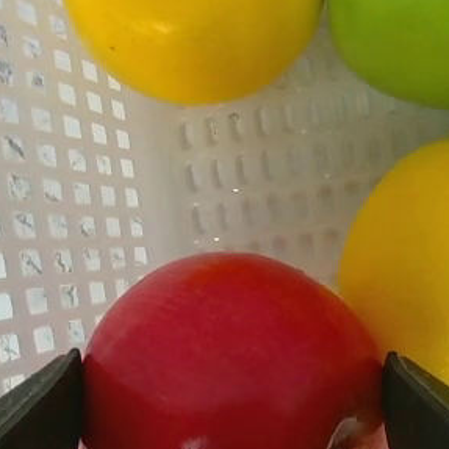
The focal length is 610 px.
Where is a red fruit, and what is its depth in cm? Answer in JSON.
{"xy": [235, 374], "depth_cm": 12.4}
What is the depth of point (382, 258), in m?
0.167
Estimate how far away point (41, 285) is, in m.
0.168
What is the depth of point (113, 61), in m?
0.168
